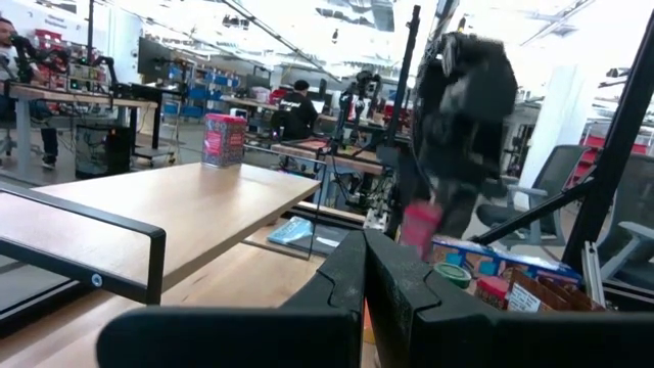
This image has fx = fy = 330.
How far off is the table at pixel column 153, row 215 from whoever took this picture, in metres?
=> 0.298
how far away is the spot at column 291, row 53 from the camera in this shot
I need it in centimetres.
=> 439.6
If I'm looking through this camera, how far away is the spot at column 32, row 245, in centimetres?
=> 21.0
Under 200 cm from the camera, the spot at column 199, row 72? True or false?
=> false
